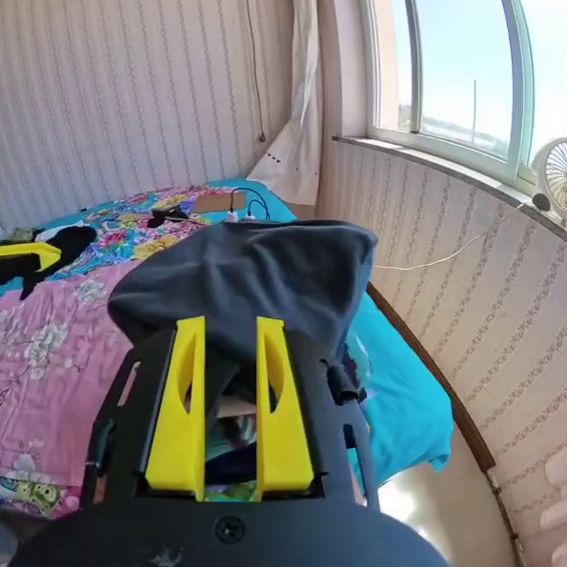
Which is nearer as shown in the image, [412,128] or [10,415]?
[10,415]

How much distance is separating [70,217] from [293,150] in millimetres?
1535

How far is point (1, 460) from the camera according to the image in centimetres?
25.7

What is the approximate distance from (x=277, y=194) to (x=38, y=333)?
1.629 meters

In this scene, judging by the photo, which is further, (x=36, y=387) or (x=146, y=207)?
(x=146, y=207)

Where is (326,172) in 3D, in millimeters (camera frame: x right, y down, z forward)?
(312, -755, 1790)

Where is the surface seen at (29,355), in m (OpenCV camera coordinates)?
(-0.690, 0.180, 0.491)

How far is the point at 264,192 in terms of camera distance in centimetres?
153.3

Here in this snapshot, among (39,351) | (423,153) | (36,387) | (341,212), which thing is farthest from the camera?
(341,212)

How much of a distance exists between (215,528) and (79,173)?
83.53 inches

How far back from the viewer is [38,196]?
4.470 feet

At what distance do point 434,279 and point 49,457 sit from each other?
1.429 m

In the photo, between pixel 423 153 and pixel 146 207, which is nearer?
pixel 423 153

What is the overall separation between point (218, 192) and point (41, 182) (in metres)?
1.323

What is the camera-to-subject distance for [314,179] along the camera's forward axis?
1.824m

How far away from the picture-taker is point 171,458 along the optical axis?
5.4 cm

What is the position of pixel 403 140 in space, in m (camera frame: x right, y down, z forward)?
(0.636, -0.730, 1.235)

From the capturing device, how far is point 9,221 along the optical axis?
4.338 feet

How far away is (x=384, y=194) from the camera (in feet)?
4.353

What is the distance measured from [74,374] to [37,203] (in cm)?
179.9

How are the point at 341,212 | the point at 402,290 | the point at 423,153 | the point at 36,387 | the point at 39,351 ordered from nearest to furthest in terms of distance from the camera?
the point at 36,387
the point at 39,351
the point at 423,153
the point at 402,290
the point at 341,212

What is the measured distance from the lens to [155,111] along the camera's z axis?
141.6 cm

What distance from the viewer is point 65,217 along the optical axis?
1402 mm
